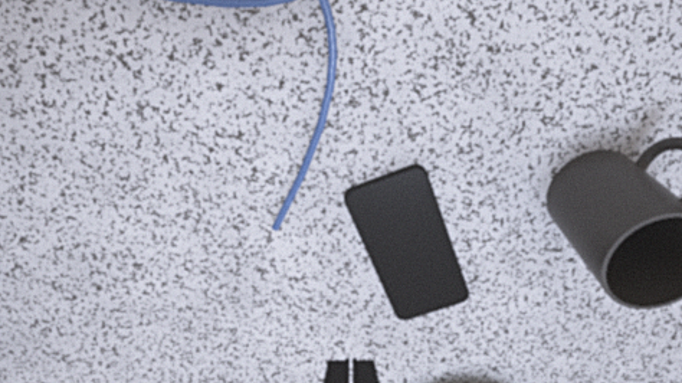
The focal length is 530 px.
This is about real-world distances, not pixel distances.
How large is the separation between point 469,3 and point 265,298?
1.007 ft

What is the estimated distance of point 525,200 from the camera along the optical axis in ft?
1.489

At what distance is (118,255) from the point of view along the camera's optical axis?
47.1 centimetres

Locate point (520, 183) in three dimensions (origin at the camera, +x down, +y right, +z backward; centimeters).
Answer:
(-0.6, 15.1, -44.6)

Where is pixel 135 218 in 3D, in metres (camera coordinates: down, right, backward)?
(0.023, -0.176, -0.455)

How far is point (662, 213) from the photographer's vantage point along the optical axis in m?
0.339

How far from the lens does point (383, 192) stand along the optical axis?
1.438 feet

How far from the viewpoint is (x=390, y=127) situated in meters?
0.422

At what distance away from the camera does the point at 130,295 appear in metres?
0.491

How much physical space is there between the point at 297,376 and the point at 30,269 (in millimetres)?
271

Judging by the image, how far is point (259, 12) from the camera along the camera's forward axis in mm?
382

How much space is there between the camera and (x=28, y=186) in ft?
1.442

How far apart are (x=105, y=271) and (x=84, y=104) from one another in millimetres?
156

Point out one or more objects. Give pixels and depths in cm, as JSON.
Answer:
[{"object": "mug", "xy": [626, 202], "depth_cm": 36.2}, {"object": "phone", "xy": [407, 242], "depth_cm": 46.1}]
